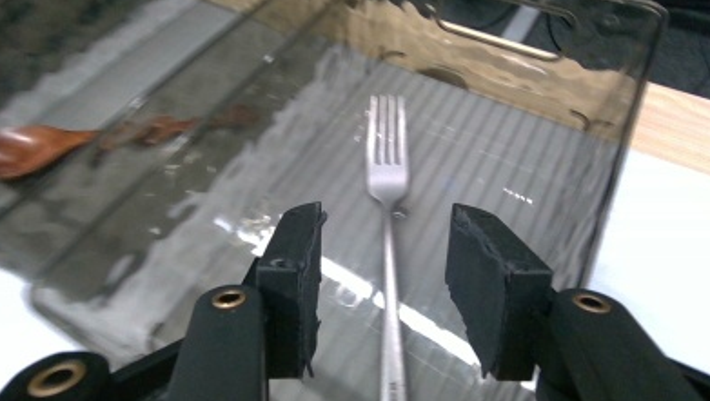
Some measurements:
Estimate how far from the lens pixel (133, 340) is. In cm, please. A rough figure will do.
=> around 19 cm
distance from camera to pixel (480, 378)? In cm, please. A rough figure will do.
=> around 18 cm
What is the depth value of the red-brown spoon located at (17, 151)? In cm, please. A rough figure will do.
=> around 23 cm
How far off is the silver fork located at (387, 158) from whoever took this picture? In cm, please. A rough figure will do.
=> around 24 cm
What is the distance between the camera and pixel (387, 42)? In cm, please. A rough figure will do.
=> around 29 cm
